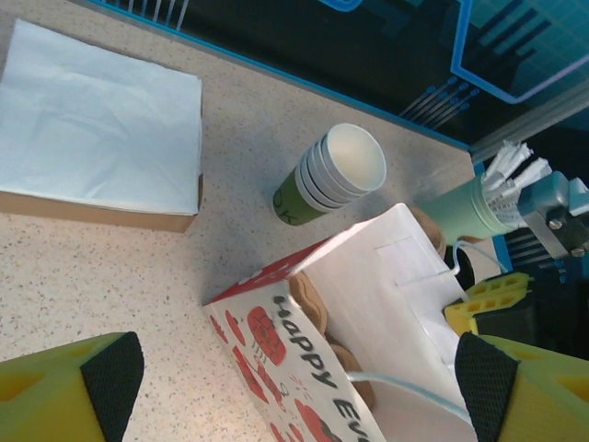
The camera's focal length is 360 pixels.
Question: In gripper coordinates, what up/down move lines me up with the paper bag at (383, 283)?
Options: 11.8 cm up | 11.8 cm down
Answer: 11.8 cm down

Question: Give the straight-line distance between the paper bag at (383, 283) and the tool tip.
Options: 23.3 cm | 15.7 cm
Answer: 23.3 cm

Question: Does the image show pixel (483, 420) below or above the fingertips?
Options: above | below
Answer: below

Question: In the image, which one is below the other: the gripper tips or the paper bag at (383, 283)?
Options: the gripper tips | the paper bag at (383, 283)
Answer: the gripper tips

